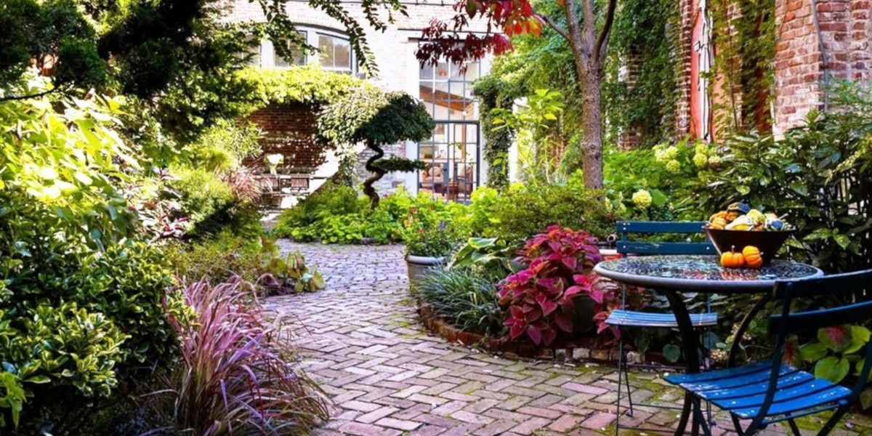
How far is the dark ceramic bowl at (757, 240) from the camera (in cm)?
288.9
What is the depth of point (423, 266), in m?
6.574
